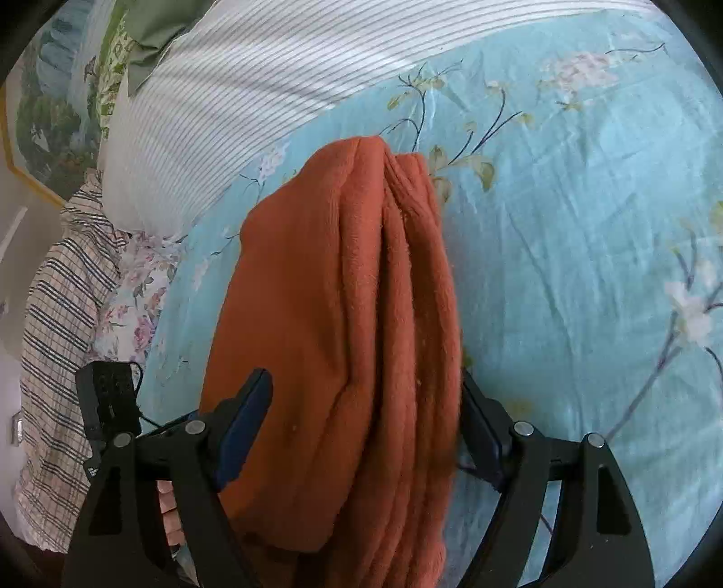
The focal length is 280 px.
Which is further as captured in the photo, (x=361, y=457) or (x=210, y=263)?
(x=210, y=263)

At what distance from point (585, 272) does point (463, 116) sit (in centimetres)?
13.7

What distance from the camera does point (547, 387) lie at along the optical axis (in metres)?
0.082

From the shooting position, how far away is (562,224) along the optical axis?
0.097 meters

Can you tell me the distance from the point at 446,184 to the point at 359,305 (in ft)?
0.328

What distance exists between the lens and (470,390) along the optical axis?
0.091 meters

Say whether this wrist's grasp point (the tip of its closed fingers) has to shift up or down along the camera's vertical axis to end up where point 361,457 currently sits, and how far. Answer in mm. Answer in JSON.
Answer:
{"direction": "down", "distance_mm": 21}

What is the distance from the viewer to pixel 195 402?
280mm

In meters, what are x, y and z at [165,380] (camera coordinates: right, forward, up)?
(-0.355, 0.408, -0.152)

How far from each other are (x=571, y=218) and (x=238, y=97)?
1.356 feet

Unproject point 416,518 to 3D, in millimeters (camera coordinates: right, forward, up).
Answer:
(22, 78, -82)

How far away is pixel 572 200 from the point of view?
3.75 inches

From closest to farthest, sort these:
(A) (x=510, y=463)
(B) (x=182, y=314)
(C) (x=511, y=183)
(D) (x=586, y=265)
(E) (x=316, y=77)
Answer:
(A) (x=510, y=463) → (D) (x=586, y=265) → (C) (x=511, y=183) → (E) (x=316, y=77) → (B) (x=182, y=314)

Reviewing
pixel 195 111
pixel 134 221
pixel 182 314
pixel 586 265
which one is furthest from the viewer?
pixel 134 221

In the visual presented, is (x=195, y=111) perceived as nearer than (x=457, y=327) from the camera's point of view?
No

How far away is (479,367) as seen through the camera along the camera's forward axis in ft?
0.345

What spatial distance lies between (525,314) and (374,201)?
0.081 metres

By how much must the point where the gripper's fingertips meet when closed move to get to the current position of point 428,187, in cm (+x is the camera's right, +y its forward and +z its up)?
(3.7, 1.1, 9.7)

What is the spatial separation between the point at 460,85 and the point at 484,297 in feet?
0.594

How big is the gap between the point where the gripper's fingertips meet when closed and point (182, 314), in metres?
0.445

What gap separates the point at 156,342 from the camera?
55.5 cm

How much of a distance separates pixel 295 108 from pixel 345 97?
0.072 meters

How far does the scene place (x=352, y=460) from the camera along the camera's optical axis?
8.7 cm

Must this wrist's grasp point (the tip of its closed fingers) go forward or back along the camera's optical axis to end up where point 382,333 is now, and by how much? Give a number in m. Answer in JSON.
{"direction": "back", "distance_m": 0.026}

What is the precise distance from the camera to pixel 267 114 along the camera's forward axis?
1.049 feet

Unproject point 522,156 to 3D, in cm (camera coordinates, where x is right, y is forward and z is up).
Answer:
(9.0, 11.8, 7.7)
